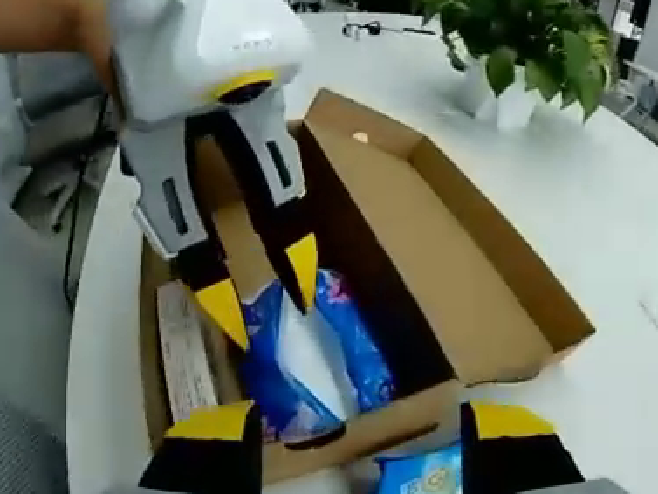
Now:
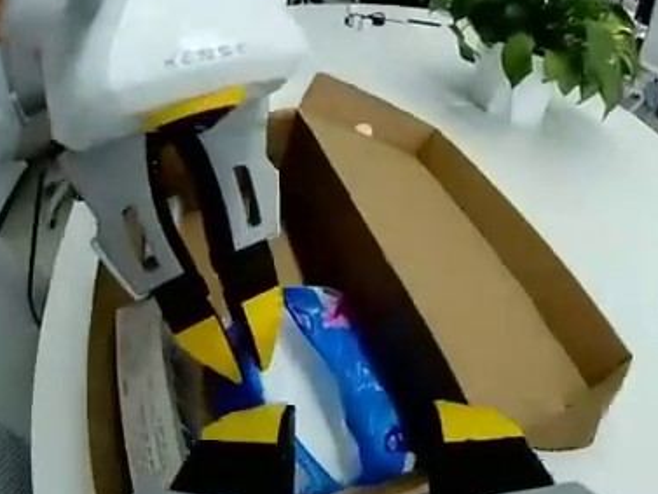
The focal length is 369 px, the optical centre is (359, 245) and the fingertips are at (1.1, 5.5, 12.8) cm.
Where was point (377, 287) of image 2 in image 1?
[374, 270]
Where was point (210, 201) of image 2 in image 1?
[248, 170]
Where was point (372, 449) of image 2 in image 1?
[368, 396]
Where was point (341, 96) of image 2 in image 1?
[340, 109]
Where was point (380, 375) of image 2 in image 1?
[375, 340]
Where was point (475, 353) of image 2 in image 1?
[456, 324]
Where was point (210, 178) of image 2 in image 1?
[247, 152]
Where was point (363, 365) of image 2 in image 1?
[362, 332]
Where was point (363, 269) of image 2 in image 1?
[362, 255]
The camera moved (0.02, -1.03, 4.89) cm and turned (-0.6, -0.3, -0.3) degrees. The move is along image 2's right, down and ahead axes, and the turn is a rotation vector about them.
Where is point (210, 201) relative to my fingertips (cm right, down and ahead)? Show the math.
Same point in image 1: (248, 170)
Lens distortion: too large to triangulate
Estimated depth ≈ 14.5 cm
Right of the camera ≈ -6.3 cm
Down from the camera ≈ -1.8 cm
Offset = (right, down, depth) − fingertips = (-6.3, -1.8, 14.5) − (1.1, 5.5, 12.8) = (-7.4, -7.3, 1.7) cm
If I closed now, would that point be between the fingertips? no
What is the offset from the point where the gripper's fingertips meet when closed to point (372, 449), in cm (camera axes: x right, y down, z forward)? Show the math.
Same point in image 1: (368, 396)
Lens distortion: too large to triangulate
Estimated depth ≈ 15.3 cm
Right of the camera ≈ 0.6 cm
Down from the camera ≈ 9.5 cm
Offset = (right, down, depth) − fingertips = (0.6, 9.5, 15.3) − (1.1, 5.5, 12.8) = (-0.5, 4.0, 2.5) cm
If I closed now, would that point be between the fingertips? no
